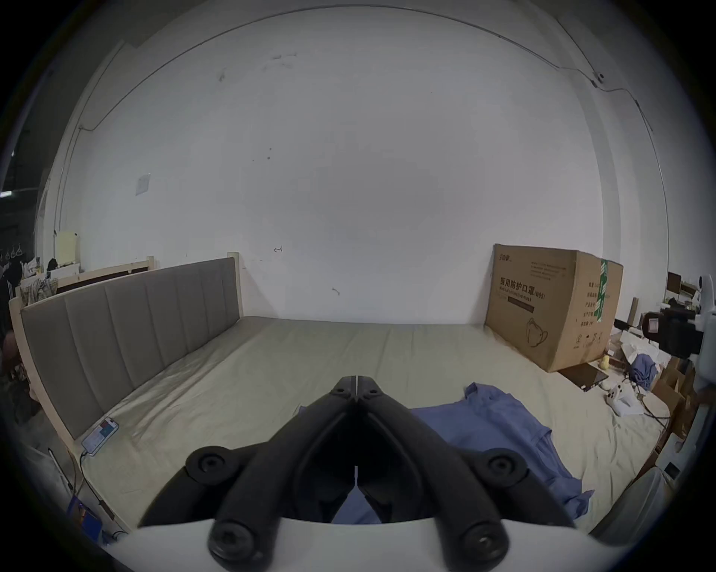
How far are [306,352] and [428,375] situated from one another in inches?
18.50

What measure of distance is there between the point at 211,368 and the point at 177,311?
26.4cm

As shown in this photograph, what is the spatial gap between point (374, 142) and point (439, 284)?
0.871m

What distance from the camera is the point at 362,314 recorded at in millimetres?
1176

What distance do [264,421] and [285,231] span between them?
37.01 inches

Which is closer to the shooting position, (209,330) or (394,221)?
(209,330)

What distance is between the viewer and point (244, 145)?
3.209ft

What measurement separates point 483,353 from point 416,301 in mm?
474

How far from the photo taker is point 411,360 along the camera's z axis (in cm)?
76.3

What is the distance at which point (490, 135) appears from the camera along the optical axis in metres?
0.925

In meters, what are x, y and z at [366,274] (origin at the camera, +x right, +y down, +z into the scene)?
(0.043, -0.067, 1.134)

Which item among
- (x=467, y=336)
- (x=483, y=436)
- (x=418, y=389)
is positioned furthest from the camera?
(x=467, y=336)

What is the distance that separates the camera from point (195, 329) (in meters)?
0.731

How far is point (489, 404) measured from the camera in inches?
17.99

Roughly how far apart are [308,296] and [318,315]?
123 mm

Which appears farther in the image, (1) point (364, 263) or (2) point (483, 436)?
(1) point (364, 263)

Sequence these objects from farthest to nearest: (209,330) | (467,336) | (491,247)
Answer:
(491,247) > (467,336) > (209,330)

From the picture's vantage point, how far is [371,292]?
3.776 ft

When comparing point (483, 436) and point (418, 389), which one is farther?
point (418, 389)

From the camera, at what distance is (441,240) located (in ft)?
3.563

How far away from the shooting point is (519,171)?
0.960 meters

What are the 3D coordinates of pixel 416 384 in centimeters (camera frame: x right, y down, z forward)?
(18.6, 31.0, 61.4)

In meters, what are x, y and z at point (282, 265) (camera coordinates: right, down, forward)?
(-0.421, -0.122, 1.132)
